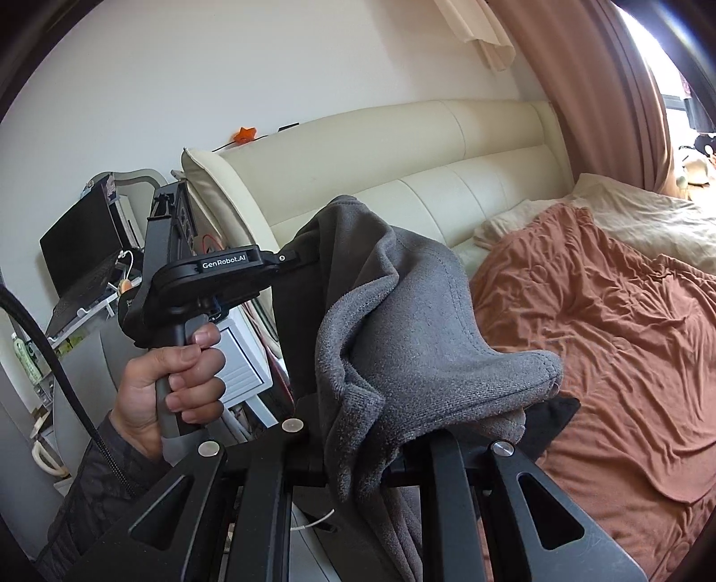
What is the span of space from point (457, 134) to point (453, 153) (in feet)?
0.35

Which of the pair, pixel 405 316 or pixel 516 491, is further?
pixel 405 316

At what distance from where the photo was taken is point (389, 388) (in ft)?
0.26

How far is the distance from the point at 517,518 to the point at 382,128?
111.8 centimetres

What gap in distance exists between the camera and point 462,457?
6.8cm

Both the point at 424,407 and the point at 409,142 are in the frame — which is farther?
the point at 409,142

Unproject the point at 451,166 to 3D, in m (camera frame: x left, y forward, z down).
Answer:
(-0.403, 1.045, -0.574)

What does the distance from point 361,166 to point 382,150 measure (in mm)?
116

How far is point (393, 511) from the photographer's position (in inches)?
3.08

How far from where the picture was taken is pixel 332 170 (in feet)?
2.80

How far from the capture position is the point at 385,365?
0.280ft

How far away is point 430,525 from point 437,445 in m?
0.03

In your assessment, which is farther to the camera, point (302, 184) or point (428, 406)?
point (302, 184)

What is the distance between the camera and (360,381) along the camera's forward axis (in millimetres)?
81

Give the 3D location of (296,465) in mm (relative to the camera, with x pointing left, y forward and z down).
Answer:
(16, 70, 45)

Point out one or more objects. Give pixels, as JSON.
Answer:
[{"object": "bed", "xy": [627, 314]}]

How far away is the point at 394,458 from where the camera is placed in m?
0.07

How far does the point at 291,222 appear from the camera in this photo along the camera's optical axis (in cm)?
83.5
